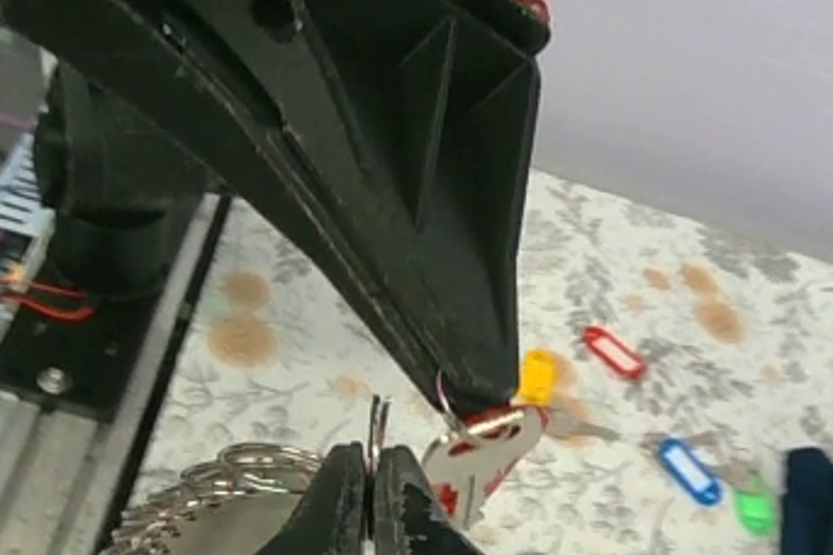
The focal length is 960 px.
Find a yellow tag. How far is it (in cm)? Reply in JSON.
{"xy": [541, 373], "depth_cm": 60.3}
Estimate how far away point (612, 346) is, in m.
0.637
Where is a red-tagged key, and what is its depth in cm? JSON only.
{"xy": [605, 346], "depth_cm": 63.5}
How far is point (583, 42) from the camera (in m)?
0.743
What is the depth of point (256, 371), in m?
0.546
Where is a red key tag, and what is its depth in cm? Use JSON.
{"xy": [476, 458], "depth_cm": 18.2}
